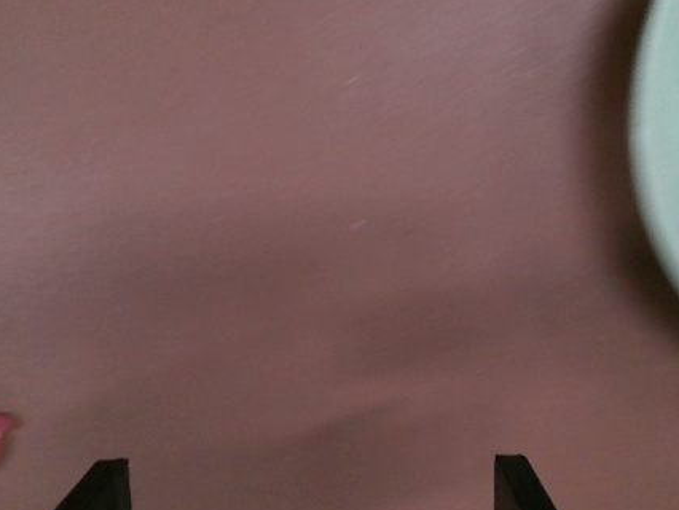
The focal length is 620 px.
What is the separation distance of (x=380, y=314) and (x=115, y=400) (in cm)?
10.4

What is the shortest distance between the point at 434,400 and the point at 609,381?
6.5 centimetres

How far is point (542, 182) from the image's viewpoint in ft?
0.697

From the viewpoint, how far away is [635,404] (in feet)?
0.741

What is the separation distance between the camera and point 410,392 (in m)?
0.228

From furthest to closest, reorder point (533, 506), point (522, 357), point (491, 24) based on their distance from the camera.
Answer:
point (522, 357) → point (491, 24) → point (533, 506)

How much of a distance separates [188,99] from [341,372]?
11.1 cm

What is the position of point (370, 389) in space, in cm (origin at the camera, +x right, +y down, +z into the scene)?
(1.2, 5.0, 22.8)

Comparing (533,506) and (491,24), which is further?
(491,24)

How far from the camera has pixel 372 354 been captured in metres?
0.226

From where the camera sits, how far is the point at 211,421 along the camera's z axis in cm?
23.2

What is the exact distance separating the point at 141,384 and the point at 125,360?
0.011 metres

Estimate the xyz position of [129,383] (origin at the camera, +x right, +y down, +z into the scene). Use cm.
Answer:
(-7.8, 4.8, 23.1)

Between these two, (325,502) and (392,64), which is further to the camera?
(325,502)

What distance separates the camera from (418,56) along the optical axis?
207 mm

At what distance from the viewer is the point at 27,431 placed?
0.236 meters

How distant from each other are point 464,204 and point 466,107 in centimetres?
3.3

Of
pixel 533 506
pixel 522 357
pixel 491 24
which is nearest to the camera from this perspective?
pixel 533 506

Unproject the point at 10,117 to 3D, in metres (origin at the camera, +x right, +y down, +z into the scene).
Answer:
(-0.114, -0.048, 0.215)

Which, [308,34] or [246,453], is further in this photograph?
[246,453]

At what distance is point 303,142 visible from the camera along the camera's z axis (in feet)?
0.699

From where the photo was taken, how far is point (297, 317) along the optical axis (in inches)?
8.83

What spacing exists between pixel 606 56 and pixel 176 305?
173mm
